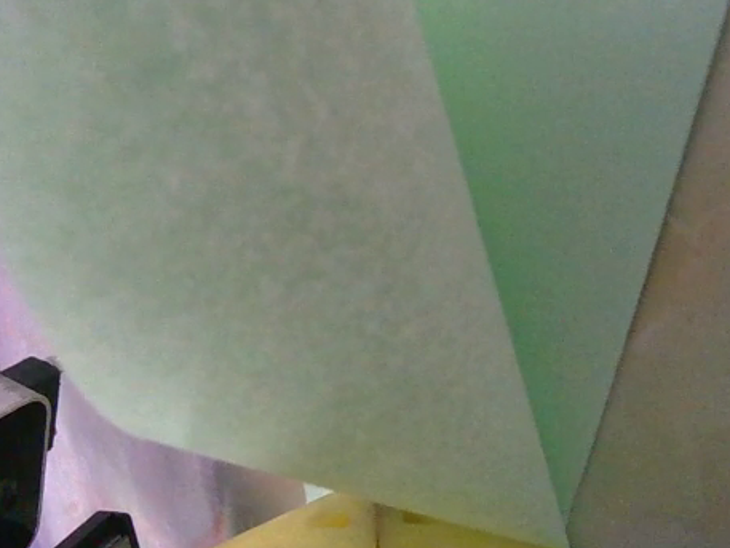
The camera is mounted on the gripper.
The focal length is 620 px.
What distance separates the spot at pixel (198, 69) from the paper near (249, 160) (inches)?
0.4
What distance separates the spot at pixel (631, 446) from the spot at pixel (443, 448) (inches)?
0.8
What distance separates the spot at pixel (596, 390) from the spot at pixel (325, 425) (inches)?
1.2
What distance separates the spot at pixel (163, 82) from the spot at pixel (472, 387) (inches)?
1.8
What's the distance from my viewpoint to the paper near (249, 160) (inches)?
2.5
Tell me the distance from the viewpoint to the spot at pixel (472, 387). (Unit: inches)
2.7
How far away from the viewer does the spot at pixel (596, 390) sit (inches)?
2.5
